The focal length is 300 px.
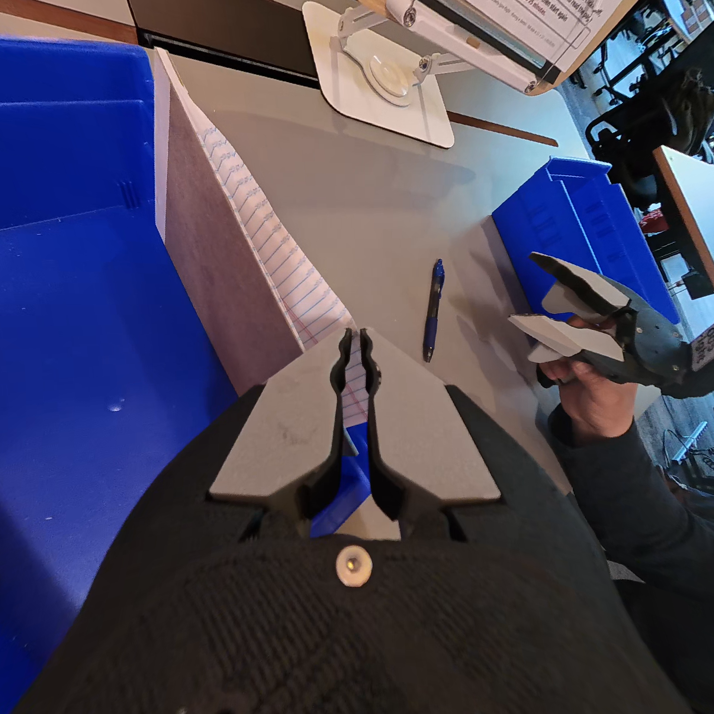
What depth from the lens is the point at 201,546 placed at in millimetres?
56

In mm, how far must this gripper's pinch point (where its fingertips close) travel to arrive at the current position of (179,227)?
140

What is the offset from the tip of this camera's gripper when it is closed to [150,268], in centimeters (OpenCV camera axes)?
(-15.6, -5.3, 7.4)

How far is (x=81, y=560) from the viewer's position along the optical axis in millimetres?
174

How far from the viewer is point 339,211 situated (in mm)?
331

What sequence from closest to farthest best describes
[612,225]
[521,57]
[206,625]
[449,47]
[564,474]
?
[206,625], [449,47], [521,57], [564,474], [612,225]

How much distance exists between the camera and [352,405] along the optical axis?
0.161 meters

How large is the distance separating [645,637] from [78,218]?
74.2 centimetres

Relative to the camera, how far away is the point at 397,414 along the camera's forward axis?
0.279 ft

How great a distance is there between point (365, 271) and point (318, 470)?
28.6 centimetres

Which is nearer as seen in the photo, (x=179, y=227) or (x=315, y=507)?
(x=315, y=507)

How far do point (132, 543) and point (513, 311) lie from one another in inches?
19.17

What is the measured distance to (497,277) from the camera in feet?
1.462

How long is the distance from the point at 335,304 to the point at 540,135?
784 millimetres

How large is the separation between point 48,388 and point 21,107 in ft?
0.491

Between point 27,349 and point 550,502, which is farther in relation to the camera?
point 27,349

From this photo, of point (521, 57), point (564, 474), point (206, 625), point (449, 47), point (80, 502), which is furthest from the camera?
point (564, 474)

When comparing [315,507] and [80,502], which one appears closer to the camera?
[315,507]

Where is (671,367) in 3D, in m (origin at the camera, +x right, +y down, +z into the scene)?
(0.281, 0.010, 0.267)

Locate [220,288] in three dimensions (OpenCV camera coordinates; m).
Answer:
(-0.084, -0.042, 0.183)

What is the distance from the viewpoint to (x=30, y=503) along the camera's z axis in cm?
17.0

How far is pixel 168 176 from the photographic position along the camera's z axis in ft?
0.577

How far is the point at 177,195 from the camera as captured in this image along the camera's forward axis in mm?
177

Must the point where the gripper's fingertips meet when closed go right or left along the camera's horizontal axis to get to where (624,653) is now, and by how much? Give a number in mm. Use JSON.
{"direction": "right", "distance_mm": 40}

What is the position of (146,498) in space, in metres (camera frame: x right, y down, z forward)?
(-0.045, 0.030, 0.064)

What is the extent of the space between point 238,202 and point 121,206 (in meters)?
0.154

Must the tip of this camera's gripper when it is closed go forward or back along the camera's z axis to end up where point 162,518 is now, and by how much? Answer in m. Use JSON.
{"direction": "back", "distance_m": 0.093}
